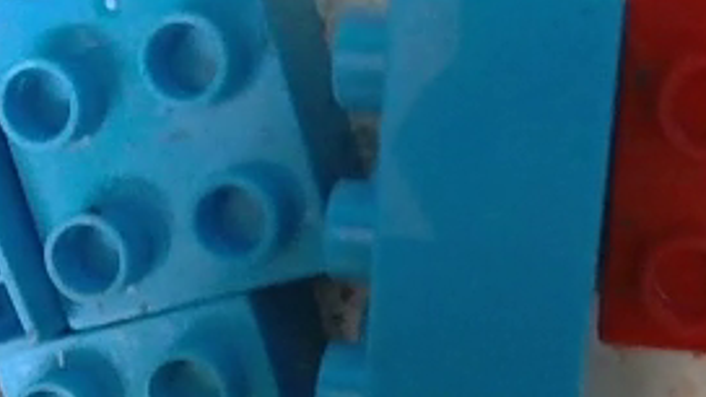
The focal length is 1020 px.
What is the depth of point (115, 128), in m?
0.103
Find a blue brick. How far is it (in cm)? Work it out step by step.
Pixel: (468, 361)
Endpoints: (363, 317), (591, 337)
Span in pixels = sqrt((591 - 363)^2 + (337 - 317)^2) = 229 px
Physical span: about 2.0 cm
Depth = focal length * physical span / span in pixels = 1020 * 2.0 / 229 = 8.9 cm
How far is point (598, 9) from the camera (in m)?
0.080
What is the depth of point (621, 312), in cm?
9.7
